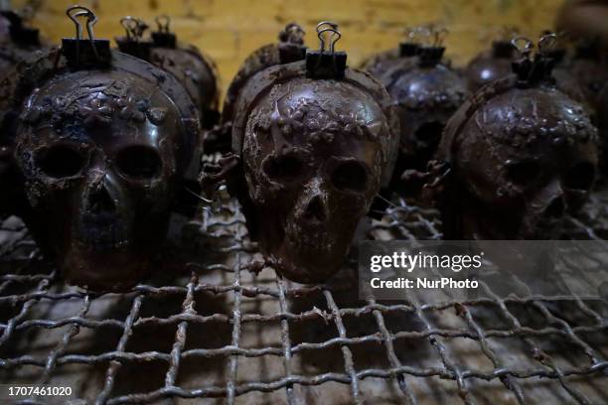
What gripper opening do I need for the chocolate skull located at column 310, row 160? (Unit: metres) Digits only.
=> 0.095
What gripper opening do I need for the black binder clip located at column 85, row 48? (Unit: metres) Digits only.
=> 0.030
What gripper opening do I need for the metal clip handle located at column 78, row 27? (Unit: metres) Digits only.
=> 0.014
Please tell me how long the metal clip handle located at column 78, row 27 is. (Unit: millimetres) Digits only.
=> 34
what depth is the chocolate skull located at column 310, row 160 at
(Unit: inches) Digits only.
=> 13.7
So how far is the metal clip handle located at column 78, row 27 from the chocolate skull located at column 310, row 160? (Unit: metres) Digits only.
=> 0.166
